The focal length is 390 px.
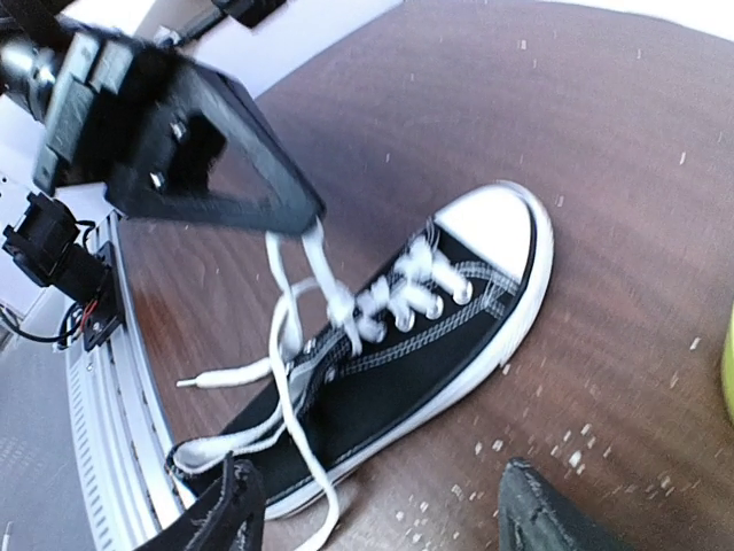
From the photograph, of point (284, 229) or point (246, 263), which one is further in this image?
point (246, 263)

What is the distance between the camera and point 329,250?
0.30m

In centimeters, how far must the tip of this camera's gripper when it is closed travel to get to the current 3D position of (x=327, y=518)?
12.0

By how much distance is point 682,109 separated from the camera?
0.24 meters

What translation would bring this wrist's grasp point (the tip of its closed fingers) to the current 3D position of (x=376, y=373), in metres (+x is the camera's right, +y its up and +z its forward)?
(0.000, 0.005, 0.097)

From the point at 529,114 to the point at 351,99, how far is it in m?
0.22

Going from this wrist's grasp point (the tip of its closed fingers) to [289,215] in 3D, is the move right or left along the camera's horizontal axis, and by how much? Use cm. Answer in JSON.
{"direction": "left", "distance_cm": 3.3}

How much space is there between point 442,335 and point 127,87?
0.566 ft

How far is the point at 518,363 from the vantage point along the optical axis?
0.641ft

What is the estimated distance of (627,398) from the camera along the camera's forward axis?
0.525 ft

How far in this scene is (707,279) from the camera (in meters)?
0.17

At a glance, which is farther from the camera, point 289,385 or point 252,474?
point 289,385

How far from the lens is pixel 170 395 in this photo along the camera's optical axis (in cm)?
27.8

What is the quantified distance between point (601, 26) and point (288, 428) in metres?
0.53

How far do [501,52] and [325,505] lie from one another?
1.541 feet

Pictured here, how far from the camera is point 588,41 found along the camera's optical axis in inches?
13.57

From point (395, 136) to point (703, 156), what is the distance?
0.28 meters

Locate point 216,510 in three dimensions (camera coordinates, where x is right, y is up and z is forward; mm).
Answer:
(-33, -49, 66)

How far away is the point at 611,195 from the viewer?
9.01 inches

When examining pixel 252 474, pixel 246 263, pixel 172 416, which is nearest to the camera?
pixel 252 474

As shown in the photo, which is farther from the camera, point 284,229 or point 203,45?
point 203,45

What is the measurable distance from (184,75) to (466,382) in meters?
0.18

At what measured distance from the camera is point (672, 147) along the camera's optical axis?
0.23m

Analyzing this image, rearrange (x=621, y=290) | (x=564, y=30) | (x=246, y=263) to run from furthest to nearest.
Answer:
(x=564, y=30)
(x=246, y=263)
(x=621, y=290)

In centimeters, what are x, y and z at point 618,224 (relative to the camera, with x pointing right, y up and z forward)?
(15.8, 3.1, 21.5)

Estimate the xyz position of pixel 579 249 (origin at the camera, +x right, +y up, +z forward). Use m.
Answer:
(0.128, 0.014, 0.217)

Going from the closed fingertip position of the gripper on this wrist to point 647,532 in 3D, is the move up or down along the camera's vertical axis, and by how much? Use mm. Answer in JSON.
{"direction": "down", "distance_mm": 64}
